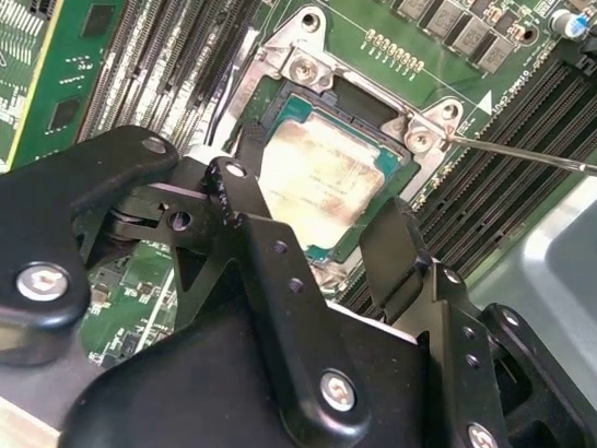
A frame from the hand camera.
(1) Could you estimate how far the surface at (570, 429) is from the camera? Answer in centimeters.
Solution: About 9.0 cm.
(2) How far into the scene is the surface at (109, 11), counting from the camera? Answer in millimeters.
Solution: About 114 mm.
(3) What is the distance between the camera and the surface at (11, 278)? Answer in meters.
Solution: About 0.056 m.
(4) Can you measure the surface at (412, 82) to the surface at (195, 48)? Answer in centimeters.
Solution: About 7.1 cm.
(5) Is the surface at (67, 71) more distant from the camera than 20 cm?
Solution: No.
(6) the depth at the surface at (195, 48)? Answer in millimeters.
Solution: About 131 mm.
